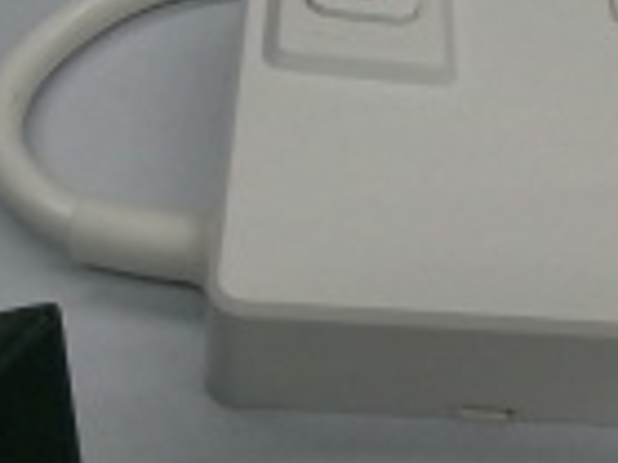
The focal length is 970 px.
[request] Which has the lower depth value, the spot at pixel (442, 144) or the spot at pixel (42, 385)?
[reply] The spot at pixel (42, 385).
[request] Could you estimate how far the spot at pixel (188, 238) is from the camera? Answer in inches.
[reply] About 5.8 inches.
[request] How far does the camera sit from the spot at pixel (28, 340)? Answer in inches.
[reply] About 3.3 inches.
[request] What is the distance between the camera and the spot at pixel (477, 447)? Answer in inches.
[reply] About 5.5 inches.
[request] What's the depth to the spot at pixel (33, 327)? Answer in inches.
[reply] About 3.4 inches.
